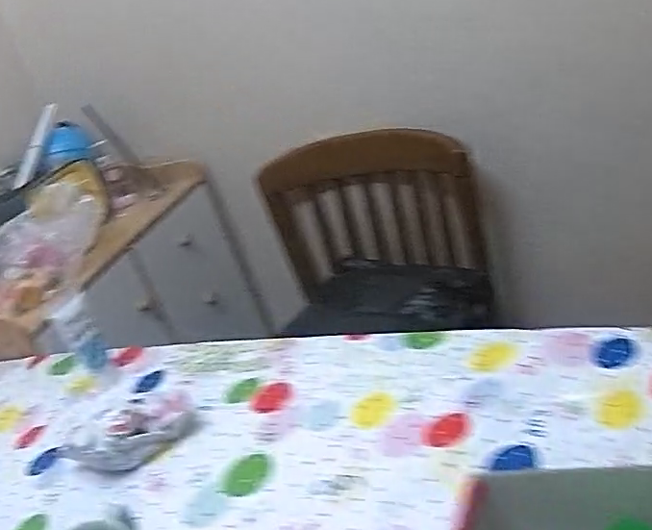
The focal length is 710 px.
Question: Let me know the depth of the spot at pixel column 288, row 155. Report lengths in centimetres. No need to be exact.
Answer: It's 136 cm away.

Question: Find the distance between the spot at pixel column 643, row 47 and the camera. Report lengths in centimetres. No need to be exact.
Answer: The spot at pixel column 643, row 47 sits about 108 cm away.

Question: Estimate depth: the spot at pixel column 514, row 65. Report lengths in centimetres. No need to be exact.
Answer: It's 118 cm away.

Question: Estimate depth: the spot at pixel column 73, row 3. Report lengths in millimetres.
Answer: Depth: 1386 mm.

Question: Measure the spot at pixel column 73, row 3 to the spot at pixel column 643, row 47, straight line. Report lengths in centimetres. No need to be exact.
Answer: Roughly 110 cm in a straight line.

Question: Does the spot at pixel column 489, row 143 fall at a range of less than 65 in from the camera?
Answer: yes

